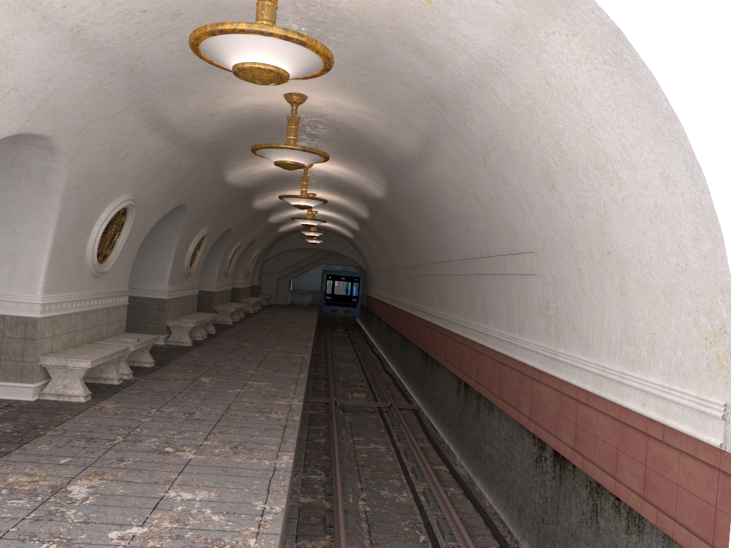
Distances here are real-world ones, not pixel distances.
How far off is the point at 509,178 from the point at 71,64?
13.6ft

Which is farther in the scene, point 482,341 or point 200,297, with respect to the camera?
point 200,297

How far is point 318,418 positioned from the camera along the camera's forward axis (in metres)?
12.3

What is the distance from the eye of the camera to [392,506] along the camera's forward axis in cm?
815

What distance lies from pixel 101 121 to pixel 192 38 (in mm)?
2996

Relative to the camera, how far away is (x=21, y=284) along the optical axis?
24.3 feet

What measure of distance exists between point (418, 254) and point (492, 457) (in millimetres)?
6369

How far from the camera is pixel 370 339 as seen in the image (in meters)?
28.7

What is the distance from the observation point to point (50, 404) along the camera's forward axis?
726 cm

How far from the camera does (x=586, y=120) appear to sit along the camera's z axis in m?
4.33

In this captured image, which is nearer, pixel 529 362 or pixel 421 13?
pixel 421 13

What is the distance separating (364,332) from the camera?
109 ft

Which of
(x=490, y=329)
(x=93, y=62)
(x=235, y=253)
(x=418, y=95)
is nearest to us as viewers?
(x=93, y=62)

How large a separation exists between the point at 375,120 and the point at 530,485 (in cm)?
483

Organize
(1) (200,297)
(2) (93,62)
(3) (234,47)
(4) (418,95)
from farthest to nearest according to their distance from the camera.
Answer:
(1) (200,297), (4) (418,95), (2) (93,62), (3) (234,47)

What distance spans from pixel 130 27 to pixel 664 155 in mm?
4282

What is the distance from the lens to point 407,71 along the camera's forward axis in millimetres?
6101

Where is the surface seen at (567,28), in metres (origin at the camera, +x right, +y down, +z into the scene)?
(1.21, -1.47, 3.77)

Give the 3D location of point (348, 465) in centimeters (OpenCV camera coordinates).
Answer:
(-26, 284, 939)

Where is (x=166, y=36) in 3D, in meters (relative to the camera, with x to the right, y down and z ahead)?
(-1.79, -2.15, 5.71)

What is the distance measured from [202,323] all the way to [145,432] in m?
8.11

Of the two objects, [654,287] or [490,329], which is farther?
[490,329]

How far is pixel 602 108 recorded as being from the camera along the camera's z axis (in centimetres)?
406
